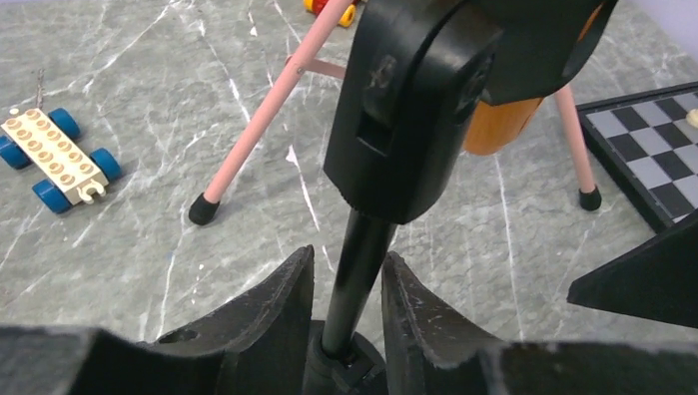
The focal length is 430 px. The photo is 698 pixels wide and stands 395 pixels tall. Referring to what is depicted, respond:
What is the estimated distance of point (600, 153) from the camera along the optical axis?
1.495 feet

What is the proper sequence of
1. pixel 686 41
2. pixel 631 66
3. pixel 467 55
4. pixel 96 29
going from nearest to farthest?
pixel 467 55 → pixel 96 29 → pixel 631 66 → pixel 686 41

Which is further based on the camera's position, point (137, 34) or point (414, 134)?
point (137, 34)

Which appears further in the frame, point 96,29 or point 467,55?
point 96,29

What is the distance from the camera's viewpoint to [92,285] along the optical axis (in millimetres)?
335

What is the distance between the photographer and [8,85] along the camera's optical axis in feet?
1.431

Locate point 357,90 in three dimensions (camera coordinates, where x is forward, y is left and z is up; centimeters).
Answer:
(8.5, -0.2, 2.1)

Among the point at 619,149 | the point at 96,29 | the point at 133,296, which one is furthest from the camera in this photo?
the point at 96,29

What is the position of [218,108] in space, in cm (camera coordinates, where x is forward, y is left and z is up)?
(44.9, 13.3, 9.1)

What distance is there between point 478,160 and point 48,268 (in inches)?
15.58

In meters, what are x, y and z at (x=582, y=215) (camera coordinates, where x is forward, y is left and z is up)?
(0.422, -0.235, -0.019)

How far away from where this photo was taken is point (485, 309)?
356 millimetres

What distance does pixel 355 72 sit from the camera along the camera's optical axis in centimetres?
8.4

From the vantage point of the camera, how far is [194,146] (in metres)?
0.420

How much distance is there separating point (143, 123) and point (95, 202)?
0.314 ft

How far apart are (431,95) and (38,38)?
552mm

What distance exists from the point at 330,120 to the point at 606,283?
12.28 inches

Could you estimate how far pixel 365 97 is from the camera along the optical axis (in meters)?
0.083

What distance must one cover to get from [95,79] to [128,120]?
0.229ft

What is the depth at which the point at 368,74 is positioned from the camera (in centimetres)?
8.2

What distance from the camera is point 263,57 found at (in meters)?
0.500

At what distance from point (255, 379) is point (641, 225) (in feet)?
1.547

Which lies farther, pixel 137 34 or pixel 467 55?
pixel 137 34
